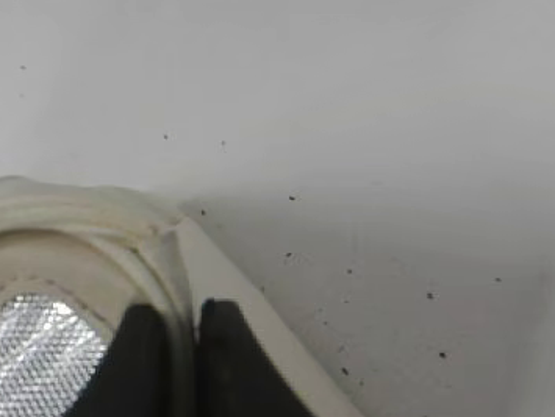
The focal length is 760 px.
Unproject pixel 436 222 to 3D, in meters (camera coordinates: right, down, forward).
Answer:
(0.051, 0.005, 0.257)

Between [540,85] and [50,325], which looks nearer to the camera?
[50,325]

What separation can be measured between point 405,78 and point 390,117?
0.045 ft

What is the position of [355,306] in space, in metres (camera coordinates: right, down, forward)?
(0.025, 0.032, 0.258)

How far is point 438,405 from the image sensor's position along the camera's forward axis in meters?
0.254

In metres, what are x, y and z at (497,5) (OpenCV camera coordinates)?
(0.070, -0.066, 0.258)

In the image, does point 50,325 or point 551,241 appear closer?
point 50,325

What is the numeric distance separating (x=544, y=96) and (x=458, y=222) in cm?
4.8

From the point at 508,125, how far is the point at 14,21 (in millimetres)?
177

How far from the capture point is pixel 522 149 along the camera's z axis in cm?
25.5

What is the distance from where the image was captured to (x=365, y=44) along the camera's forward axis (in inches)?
10.32

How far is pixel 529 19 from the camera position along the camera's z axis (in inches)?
10.11

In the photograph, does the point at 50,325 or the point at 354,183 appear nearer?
the point at 50,325

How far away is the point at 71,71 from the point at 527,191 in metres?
0.161

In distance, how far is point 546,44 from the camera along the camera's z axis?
256mm

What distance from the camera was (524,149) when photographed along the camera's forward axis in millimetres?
255

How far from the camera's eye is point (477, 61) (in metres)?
0.258

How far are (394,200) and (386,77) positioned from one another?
0.135ft

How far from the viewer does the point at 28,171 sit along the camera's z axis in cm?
27.2

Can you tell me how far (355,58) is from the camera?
26.2cm

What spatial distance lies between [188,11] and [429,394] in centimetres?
15.3
